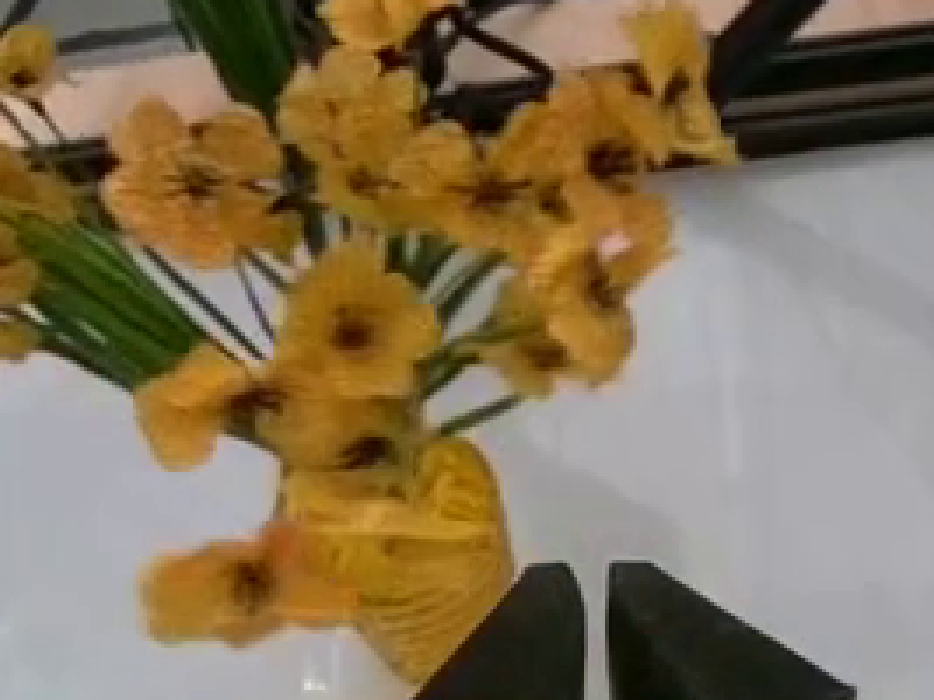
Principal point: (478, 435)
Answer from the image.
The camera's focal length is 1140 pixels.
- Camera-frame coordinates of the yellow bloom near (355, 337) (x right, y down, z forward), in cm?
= (-2.5, -2.0, 22.8)
